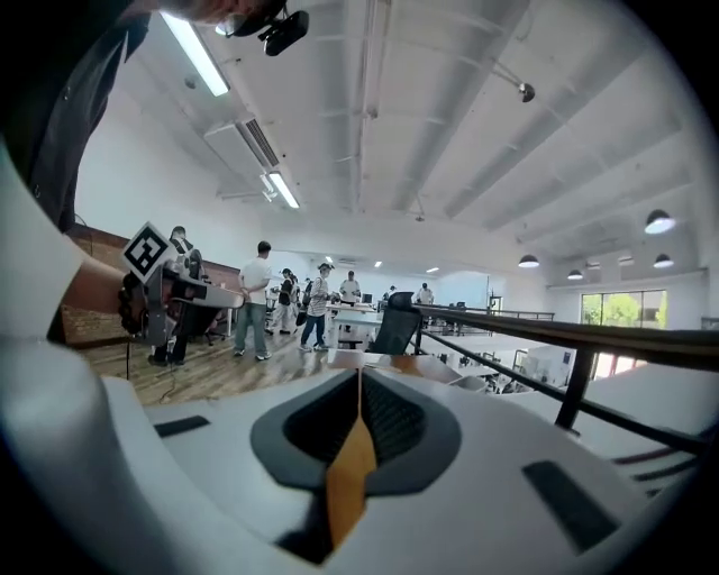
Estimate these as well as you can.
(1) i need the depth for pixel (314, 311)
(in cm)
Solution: Its depth is about 278.6 cm.
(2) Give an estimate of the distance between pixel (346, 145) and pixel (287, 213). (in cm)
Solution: Straight line: 272.1 cm.
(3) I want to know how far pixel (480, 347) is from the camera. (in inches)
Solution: Around 147.3 in.
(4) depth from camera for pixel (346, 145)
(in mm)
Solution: The depth is 2317 mm.
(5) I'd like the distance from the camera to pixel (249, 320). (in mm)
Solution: It's roughly 2147 mm from the lens.
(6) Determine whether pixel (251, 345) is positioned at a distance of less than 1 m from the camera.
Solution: no
